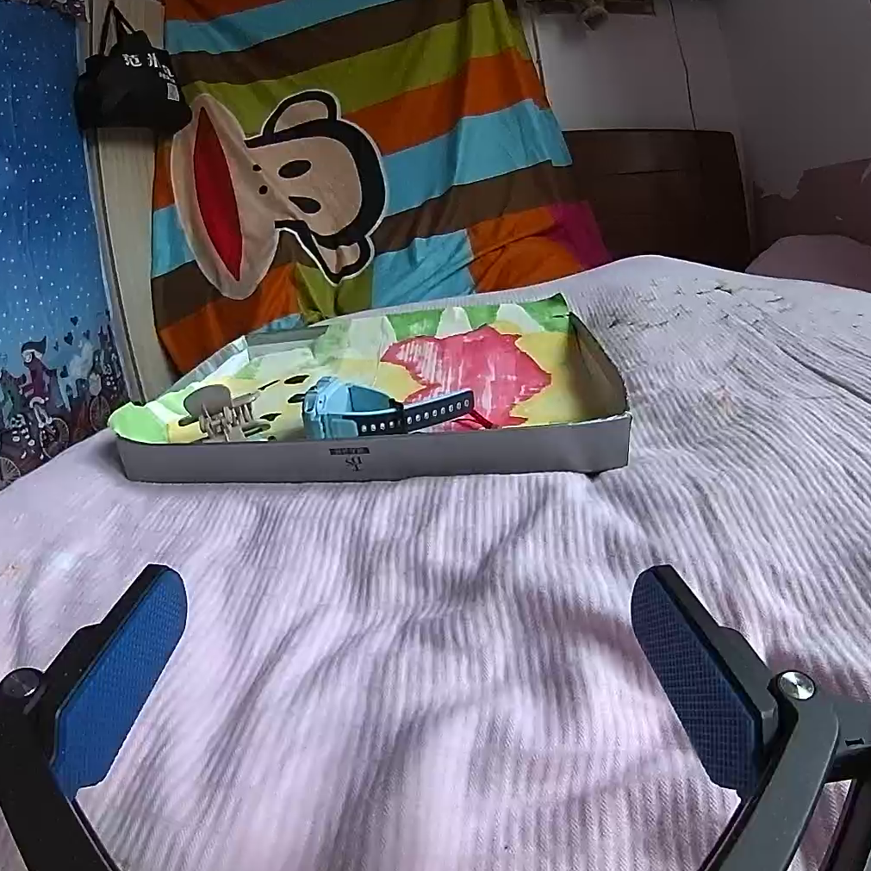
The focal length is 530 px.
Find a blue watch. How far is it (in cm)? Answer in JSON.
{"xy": [339, 411], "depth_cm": 34.1}
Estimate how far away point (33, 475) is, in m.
0.324
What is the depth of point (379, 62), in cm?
144.9
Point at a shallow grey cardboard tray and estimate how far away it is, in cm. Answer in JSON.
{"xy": [588, 446], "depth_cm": 28.2}
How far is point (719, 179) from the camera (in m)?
1.412
